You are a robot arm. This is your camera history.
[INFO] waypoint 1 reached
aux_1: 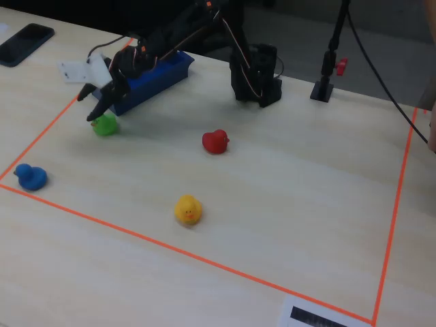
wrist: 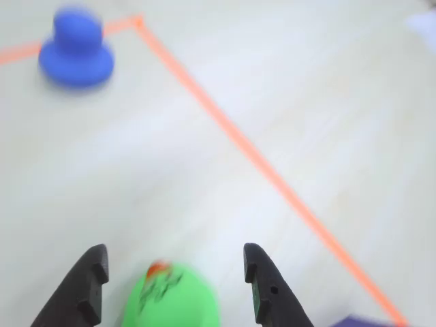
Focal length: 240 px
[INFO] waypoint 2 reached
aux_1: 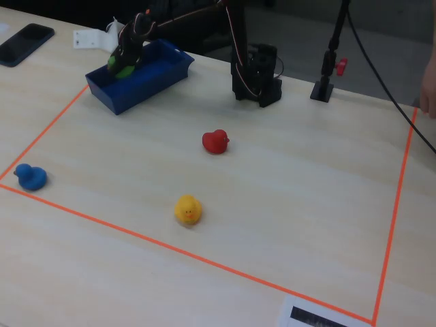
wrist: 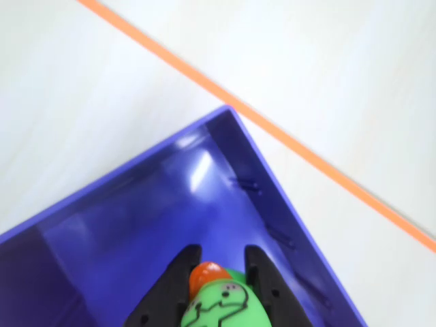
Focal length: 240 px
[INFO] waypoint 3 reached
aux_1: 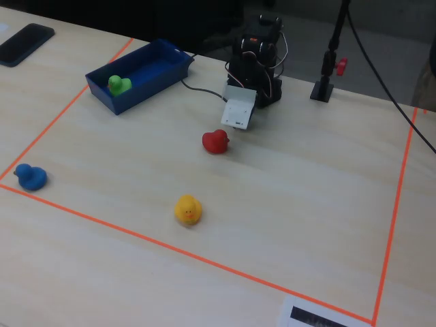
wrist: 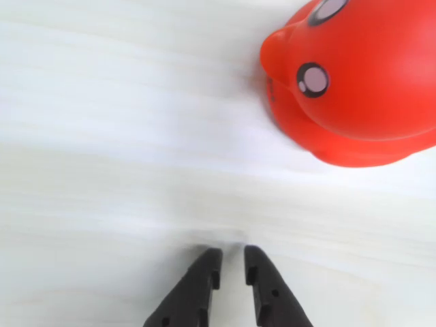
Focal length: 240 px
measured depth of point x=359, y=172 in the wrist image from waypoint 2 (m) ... 0.218
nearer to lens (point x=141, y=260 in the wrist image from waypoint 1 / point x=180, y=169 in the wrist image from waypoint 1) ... point x=141, y=260 in the wrist image from waypoint 1
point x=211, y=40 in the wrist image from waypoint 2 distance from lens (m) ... 0.214
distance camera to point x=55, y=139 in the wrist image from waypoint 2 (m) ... 0.173
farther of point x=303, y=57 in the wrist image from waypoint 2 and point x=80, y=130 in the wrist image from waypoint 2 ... point x=303, y=57 in the wrist image from waypoint 2
